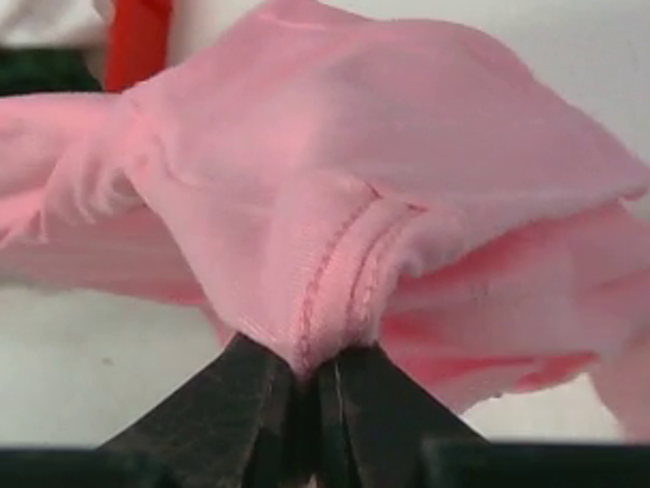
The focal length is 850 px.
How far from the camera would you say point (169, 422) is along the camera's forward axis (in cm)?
8.5

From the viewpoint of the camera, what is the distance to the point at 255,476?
2.87 inches

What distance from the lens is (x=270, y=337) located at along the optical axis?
11.3cm

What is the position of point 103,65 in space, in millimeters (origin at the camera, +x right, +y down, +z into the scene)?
(-186, -151, 701)

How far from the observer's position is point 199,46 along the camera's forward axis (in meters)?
0.725

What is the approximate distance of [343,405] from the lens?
9.1 centimetres

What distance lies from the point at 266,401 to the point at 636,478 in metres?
0.063

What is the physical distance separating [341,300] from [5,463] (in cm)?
8.5

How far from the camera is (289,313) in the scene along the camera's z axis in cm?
11.6

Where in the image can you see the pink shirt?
[287,170]

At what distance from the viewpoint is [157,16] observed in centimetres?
71.4

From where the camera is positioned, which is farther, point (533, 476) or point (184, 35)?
point (184, 35)

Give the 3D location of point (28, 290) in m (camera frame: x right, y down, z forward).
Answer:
(-0.270, 0.041, 0.768)

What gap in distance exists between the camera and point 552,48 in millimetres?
566

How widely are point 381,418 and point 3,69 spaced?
0.648 m

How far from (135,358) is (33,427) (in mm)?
123
